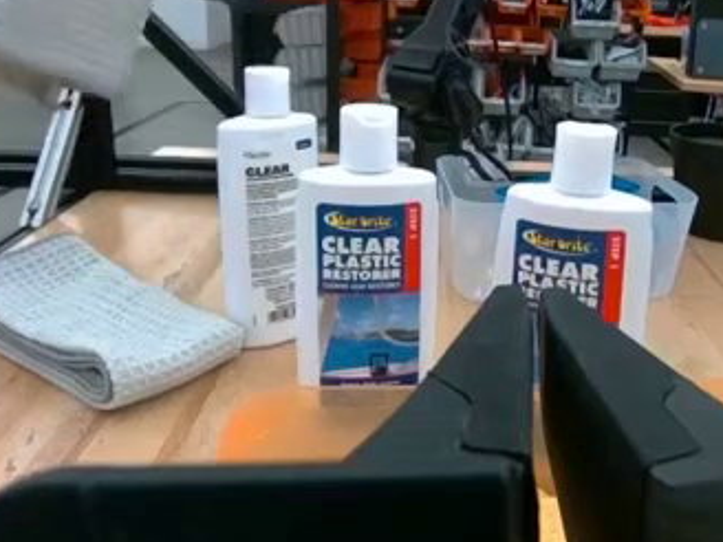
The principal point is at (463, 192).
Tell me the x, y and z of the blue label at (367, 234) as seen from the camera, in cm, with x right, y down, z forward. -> (-4.7, 1.8, 33.5)
